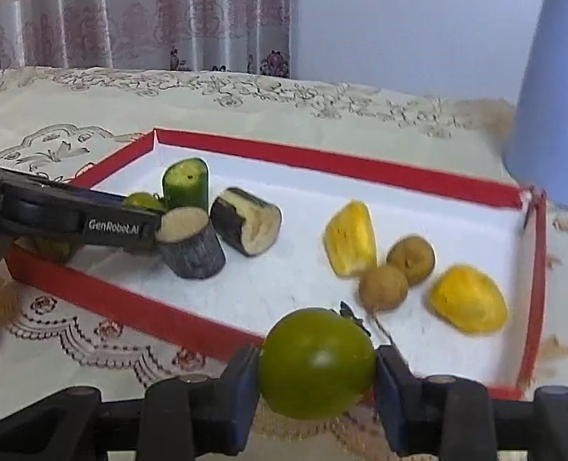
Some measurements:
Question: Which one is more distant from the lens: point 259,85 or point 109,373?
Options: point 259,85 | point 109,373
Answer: point 259,85

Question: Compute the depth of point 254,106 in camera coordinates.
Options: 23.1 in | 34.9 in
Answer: 23.1 in

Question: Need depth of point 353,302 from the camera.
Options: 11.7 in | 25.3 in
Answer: 11.7 in

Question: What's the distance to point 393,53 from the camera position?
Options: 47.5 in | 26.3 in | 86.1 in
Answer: 47.5 in

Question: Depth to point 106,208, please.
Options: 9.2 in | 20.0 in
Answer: 9.2 in

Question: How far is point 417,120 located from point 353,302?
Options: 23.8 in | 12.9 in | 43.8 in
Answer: 12.9 in

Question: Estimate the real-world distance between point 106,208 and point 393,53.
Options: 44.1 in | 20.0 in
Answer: 44.1 in

